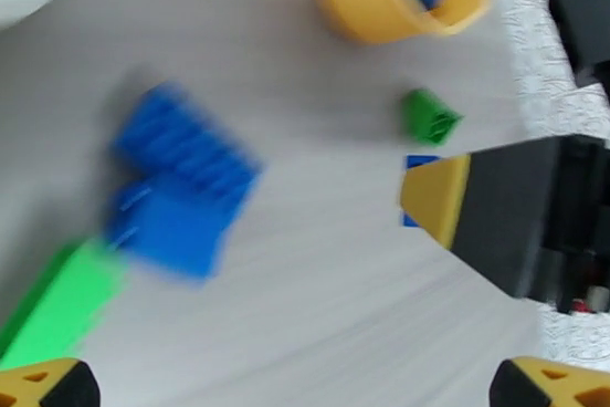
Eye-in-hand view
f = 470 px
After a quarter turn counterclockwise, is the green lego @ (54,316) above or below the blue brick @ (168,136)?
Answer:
below
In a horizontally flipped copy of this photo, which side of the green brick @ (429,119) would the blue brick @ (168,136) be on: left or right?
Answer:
right
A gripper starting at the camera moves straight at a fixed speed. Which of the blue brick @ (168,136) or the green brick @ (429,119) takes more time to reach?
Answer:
the green brick
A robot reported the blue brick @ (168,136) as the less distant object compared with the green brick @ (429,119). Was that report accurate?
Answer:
yes
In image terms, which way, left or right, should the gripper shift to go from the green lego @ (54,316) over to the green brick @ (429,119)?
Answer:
right
